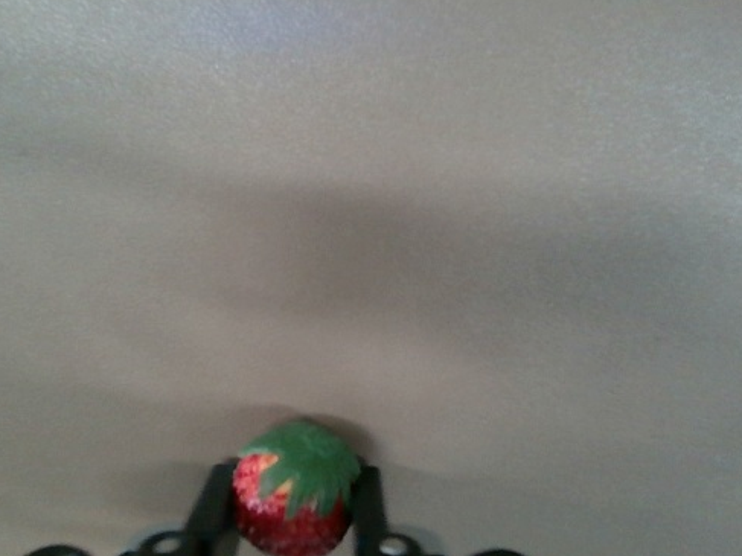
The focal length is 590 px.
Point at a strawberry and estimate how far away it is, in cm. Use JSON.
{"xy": [294, 474], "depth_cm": 13.7}
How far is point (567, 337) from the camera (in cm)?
14.7
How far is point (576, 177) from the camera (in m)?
0.14
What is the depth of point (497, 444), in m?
0.15
